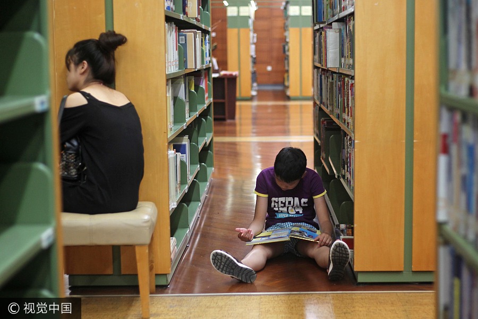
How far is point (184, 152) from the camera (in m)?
4.012
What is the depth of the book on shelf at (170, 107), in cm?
349.1
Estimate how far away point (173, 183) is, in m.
3.379
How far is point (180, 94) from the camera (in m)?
4.094
